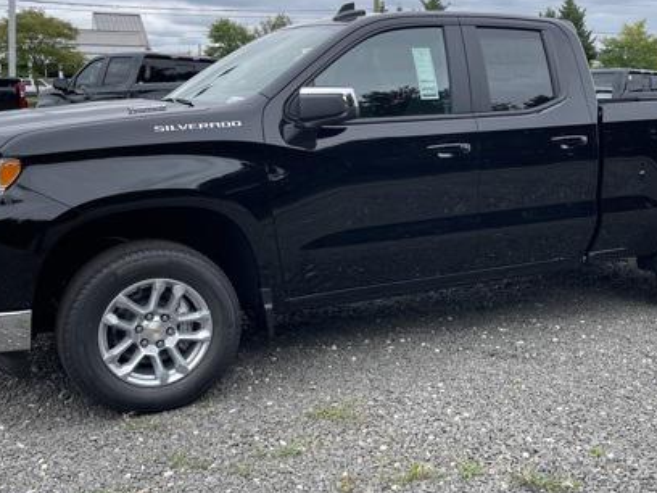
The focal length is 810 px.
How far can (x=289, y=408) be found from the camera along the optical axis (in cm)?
401

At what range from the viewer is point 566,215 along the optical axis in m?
4.78

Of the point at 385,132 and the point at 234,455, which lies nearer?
the point at 234,455

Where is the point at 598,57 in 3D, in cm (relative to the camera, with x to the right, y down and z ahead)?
(1972, -1386, 5785)

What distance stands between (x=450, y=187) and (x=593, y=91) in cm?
124

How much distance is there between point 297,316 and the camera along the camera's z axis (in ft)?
18.1

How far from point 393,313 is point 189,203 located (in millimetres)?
2068

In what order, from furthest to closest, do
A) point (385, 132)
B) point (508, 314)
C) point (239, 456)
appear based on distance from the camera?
point (508, 314) → point (385, 132) → point (239, 456)

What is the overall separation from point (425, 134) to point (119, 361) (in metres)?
1.94

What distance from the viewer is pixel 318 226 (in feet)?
13.6

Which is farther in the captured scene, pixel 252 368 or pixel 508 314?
pixel 508 314

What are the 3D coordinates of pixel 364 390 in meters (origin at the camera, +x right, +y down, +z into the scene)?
(0.19, 0.75, 4.20)

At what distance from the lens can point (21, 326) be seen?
146 inches

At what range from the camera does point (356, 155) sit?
164 inches

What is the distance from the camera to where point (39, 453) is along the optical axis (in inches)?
142

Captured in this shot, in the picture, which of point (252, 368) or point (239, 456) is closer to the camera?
point (239, 456)

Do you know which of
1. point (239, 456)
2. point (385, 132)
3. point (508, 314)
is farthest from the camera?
point (508, 314)

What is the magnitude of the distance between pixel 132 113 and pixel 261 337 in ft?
5.61

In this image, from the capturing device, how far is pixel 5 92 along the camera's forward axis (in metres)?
10.3

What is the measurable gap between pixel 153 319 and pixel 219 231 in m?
0.57

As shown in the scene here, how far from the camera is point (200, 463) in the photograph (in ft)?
11.4

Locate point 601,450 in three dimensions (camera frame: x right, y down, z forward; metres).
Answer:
(1.19, 0.89, 3.45)

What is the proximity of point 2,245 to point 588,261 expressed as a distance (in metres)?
3.35
